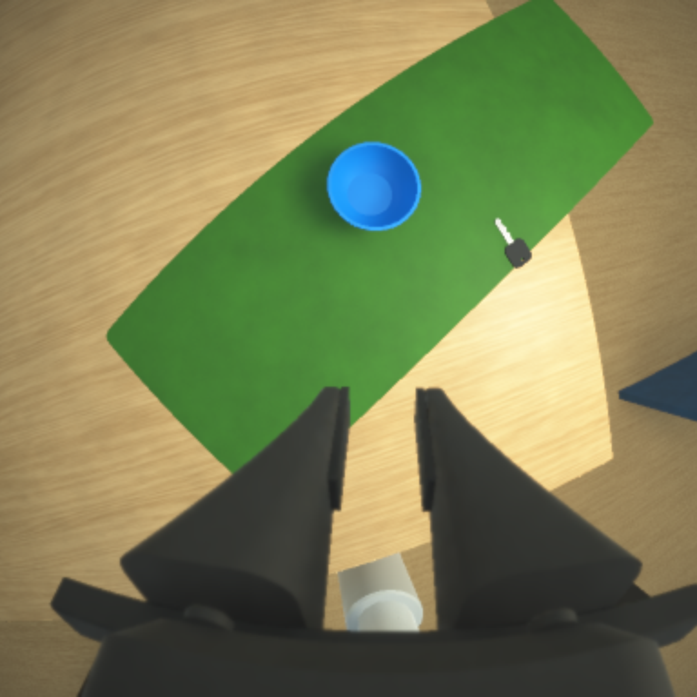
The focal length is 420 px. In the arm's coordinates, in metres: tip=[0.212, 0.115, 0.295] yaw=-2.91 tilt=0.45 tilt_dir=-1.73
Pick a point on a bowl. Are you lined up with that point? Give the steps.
Bowl: at (374, 186)
Spot straight below the gripper: (325, 333)
Offset right in the image ≈ 0.045 m
Offset up in the image ≈ 0.142 m
Image right, in the arm's axes = (cos(yaw), sin(yaw)) = (cos(-2.91), sin(-2.91)) = (-0.973, -0.230)
Image up, in the arm's axes = (-sin(yaw), cos(yaw)) = (0.230, -0.973)
Move = offset right × image right + offset up × image up = 0.045 × (-0.973, -0.230) + 0.142 × (0.230, -0.973) = (-0.011, -0.149) m
Target = tip + move = (0.212, 0.115) + (-0.011, -0.149) = (0.201, -0.034) m
Length of the move = √((-0.011)² + (-0.149)²) = 0.149 m
Lined up (within 0.02 m)? 0.149 ≥ 0.02, so no
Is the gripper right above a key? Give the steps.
Key: at (514, 247)
Spot straight below the gripper: (325, 333)
Offset right in the image ≈ 0.192 m
Offset up in the image ≈ 0.089 m
Image right, in the arm's axes = (cos(yaw), sin(yaw)) = (cos(-2.91), sin(-2.91)) = (-0.973, -0.230)
Image up, in the arm's axes = (-sin(yaw), cos(yaw)) = (0.230, -0.973)
Move = offset right × image right + offset up × image up = 0.192 × (-0.973, -0.230) + 0.089 × (0.230, -0.973) = (-0.166, -0.131) m
Target = tip + move = (0.212, 0.115) + (-0.166, -0.131) = (0.046, -0.016) m
Length of the move = √((-0.166)² + (-0.131)²) = 0.211 m
Lined up (within 0.02 m)? 0.211 ≥ 0.02, so no
